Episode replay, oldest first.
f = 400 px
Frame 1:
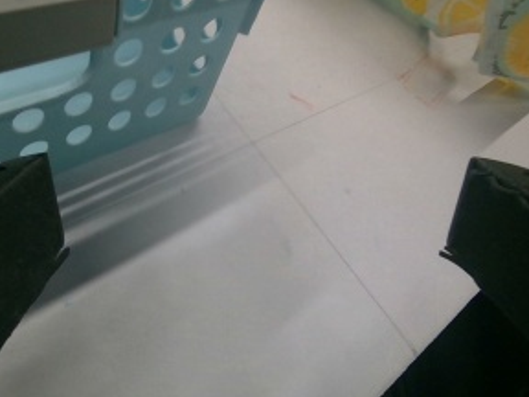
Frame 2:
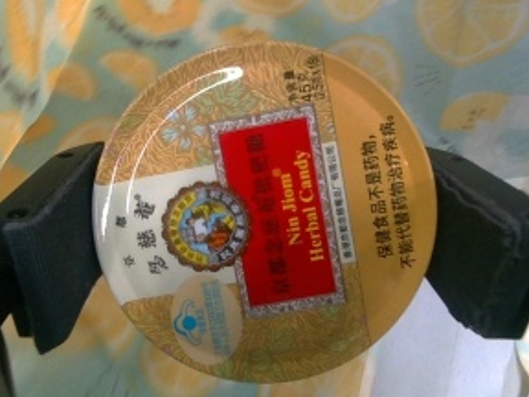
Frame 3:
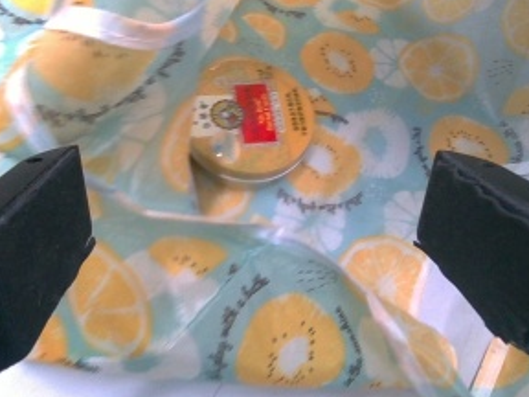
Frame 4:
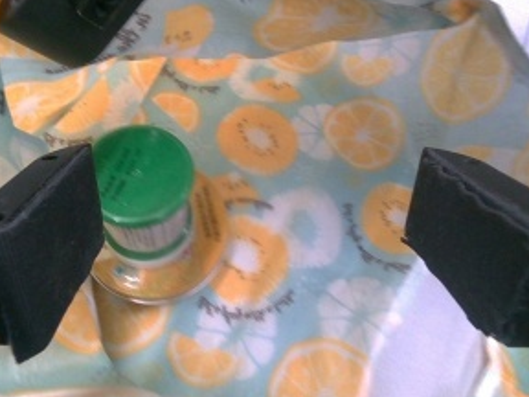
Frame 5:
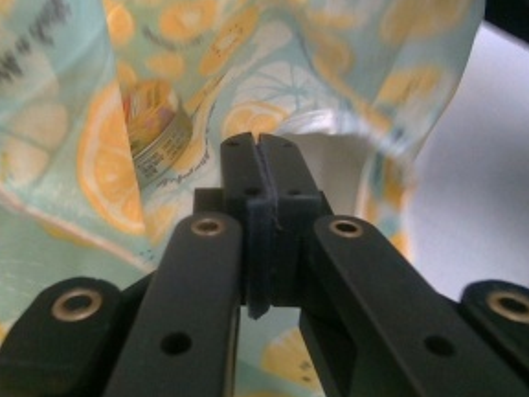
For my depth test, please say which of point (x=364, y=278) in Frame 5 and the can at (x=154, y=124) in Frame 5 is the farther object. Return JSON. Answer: {"estimate": "can at (x=154, y=124) in Frame 5"}
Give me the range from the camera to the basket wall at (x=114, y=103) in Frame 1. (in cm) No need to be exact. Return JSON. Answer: {"estimate_cm": 13}
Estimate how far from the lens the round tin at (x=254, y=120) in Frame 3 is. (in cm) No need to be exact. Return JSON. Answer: {"estimate_cm": 21}
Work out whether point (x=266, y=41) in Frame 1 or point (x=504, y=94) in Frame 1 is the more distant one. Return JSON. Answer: {"estimate": "point (x=504, y=94) in Frame 1"}
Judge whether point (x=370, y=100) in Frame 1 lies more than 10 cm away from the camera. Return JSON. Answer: {"estimate": true}
